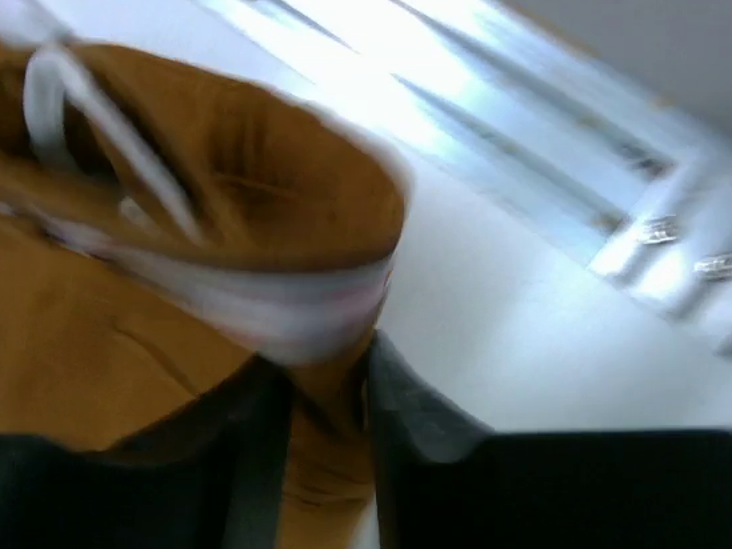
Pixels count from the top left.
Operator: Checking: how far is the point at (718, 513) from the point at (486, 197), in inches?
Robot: about 8.7 inches
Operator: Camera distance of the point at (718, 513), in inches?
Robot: about 1.2 inches
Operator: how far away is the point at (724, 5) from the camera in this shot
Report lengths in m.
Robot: about 0.181 metres
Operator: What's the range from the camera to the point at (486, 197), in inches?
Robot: about 9.5 inches
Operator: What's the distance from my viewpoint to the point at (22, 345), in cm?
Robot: about 21.5 centimetres
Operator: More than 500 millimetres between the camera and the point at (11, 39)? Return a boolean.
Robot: false
